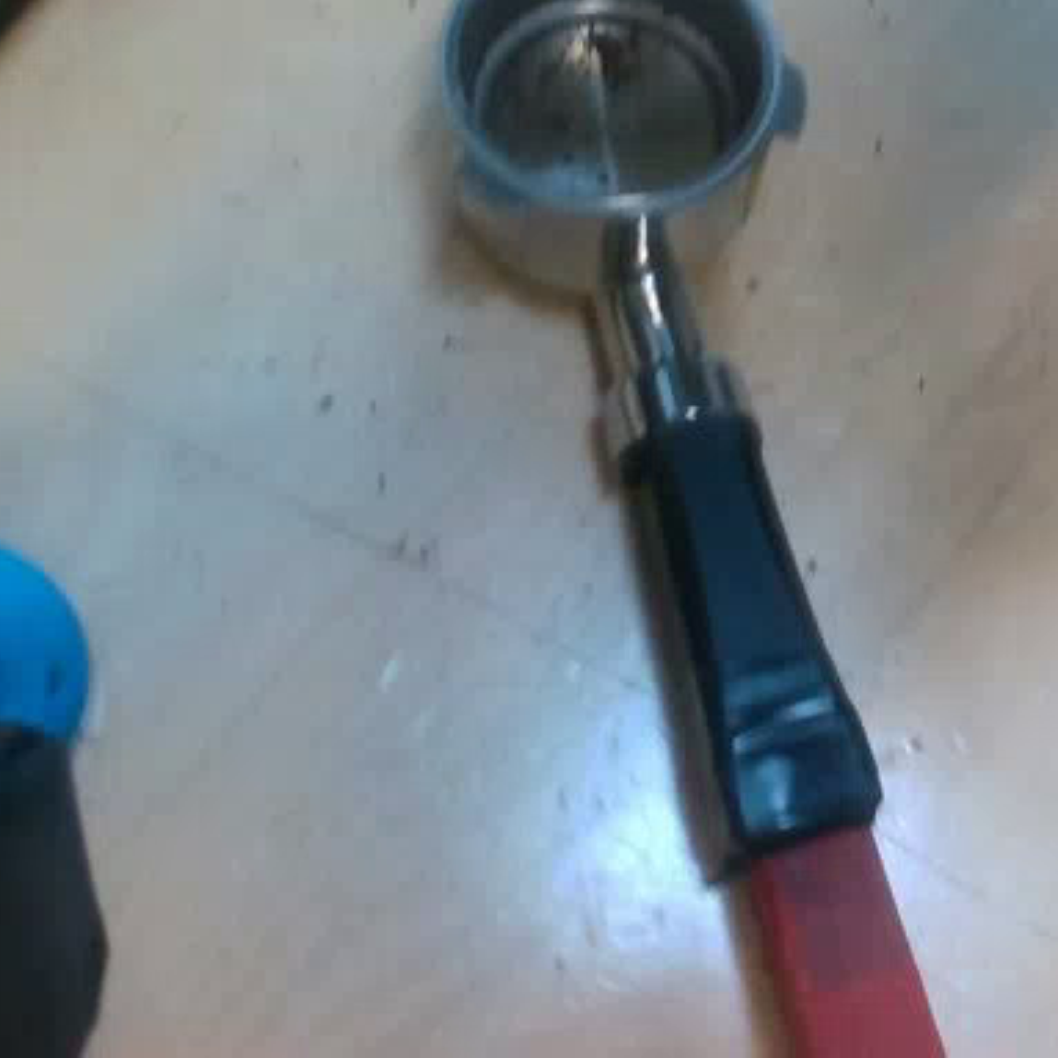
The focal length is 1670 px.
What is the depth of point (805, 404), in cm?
31.1
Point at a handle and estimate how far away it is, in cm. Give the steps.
Pixel: (791, 761)
Edge pixels: (695, 419), (809, 835)
Size in the image = sqrt((809 - 695)**2 + (835 - 419)**2) = 431 px
True size ~ 7.1 cm
Depth = focal length * true size / size in the image = 1670 * 7.1 / 431 = 27.5 cm
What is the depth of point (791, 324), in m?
0.315
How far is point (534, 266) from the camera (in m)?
0.304
